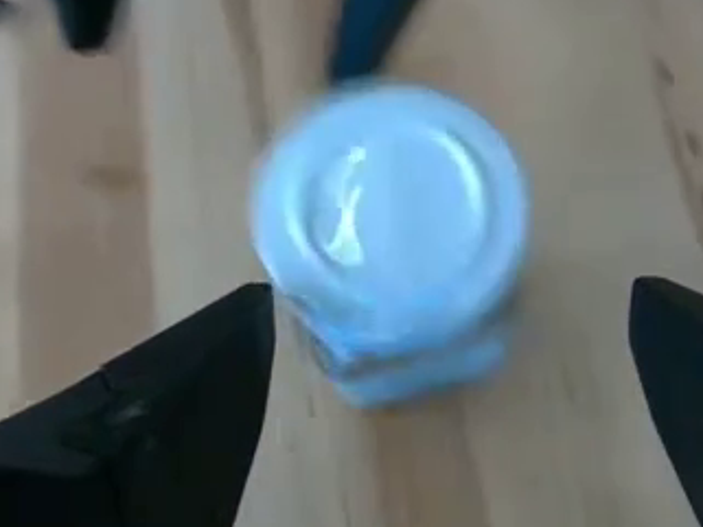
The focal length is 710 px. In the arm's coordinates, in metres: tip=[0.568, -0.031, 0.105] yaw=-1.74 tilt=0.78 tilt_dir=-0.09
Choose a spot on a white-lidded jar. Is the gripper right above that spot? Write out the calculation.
White-lidded jar: at (388, 193)
Where the gripper would land: (447, 311)
Error right in the image ≈ -0.009 m
Error up in the image ≈ 0.019 m
Image right, in the arm's axes = (cos(yaw), sin(yaw)) = (cos(-1.74), sin(-1.74)) = (-0.168, -0.986)
Image up, in the arm's axes = (-sin(yaw), cos(yaw)) = (0.986, -0.168)
Move = error right × image right + error up × image up = -0.009 × (-0.168, -0.986) + 0.019 × (0.986, -0.168) = (0.020, 0.006) m
Goal = tip + move = (0.568, -0.031) + (0.020, 0.006) = (0.588, -0.025) m
Distance to move = √(0.020² + 0.006²) = 0.021 m
Lined up (within 0.02 m)? 0.021 ≥ 0.02, so no
